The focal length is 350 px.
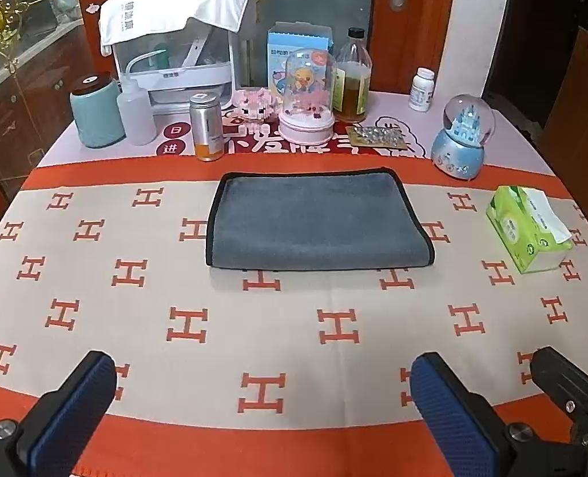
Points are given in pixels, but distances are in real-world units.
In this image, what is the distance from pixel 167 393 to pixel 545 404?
1.514 ft

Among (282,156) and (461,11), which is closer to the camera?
(282,156)

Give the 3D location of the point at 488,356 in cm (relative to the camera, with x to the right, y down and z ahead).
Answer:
(24.7, 14.2, 37.4)

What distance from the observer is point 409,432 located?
315 millimetres

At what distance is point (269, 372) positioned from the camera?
355 mm

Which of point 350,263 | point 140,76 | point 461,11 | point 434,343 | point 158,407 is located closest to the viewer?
point 158,407

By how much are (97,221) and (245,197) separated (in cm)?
23.5

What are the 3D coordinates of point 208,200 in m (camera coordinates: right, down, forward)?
(-0.129, -0.059, 0.524)

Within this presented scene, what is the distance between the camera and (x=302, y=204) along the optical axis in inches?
19.98

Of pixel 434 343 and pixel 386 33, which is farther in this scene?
pixel 386 33

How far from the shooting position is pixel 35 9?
589 mm

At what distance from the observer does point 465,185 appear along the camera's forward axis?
0.592m

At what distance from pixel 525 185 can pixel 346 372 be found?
1.841ft

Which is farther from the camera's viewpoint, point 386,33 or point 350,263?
point 386,33

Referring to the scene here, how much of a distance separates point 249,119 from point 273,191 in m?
0.194

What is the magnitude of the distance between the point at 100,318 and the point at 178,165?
1.003 ft

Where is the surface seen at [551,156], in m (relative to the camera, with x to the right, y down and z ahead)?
(1.760, -0.573, 1.871)

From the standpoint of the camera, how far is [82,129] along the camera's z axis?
584 millimetres

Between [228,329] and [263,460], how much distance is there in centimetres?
15.3

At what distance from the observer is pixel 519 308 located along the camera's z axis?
16.58 inches

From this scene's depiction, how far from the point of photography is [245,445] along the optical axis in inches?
11.79

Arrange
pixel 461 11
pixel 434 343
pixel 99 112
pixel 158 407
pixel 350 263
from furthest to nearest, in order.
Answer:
pixel 461 11 → pixel 99 112 → pixel 350 263 → pixel 434 343 → pixel 158 407

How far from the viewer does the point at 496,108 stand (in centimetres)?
258.0
